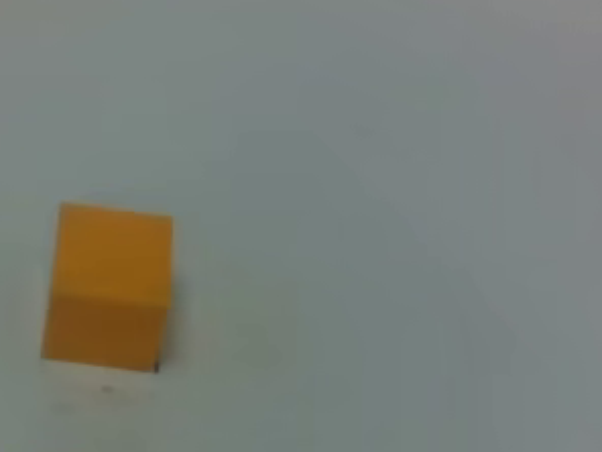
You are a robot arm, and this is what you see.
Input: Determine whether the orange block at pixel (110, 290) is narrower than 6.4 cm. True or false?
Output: True.
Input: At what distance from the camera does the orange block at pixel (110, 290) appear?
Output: ~16.4 in.
